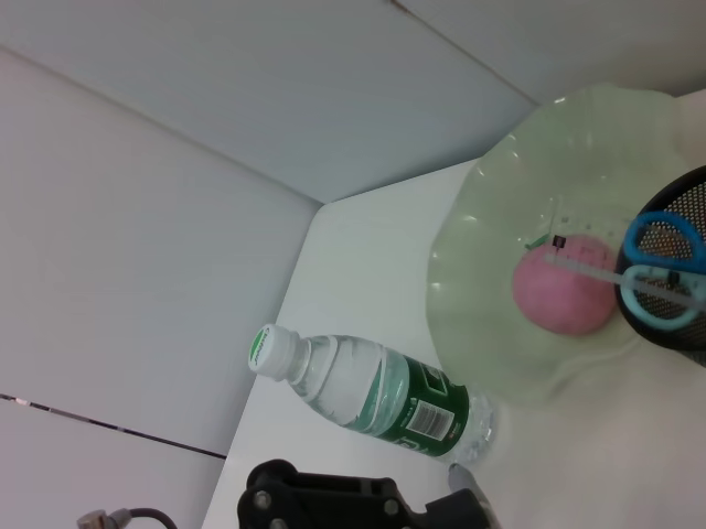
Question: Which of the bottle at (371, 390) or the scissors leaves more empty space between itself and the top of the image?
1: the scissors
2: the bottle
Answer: 2

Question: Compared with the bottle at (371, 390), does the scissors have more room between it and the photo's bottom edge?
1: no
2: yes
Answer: 2

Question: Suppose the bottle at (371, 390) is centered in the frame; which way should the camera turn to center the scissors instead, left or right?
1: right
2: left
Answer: 1

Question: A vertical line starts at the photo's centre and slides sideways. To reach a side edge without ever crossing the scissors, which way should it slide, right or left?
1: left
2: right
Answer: 1

